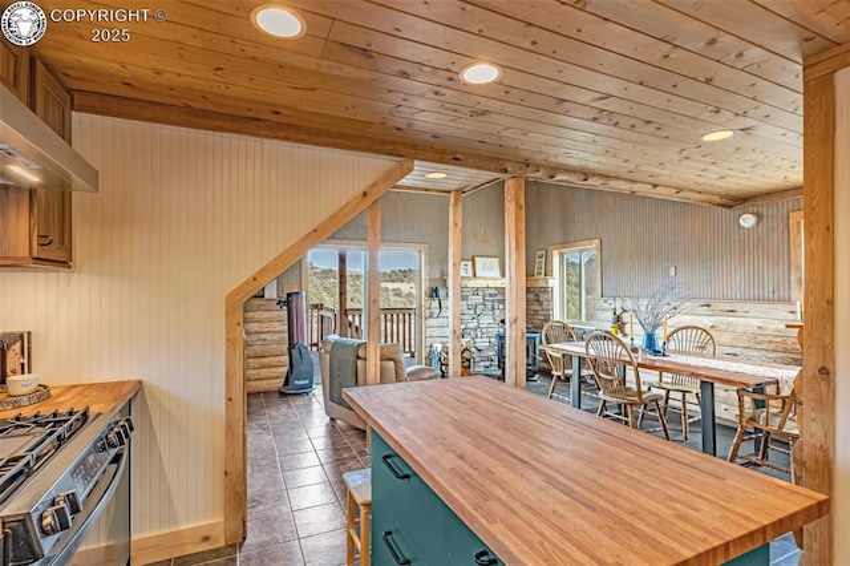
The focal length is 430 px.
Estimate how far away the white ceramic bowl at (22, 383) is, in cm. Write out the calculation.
Edge pixels: (6, 386), (39, 383)
Real span ≈ 13.8 cm
Span in pixels = √((39 − 6)² + (386 − 383)²) = 33 px
Distance from the camera = focal length × real span ÷ span in pixels = 430 × 13.8 ÷ 33 = 179.8 cm
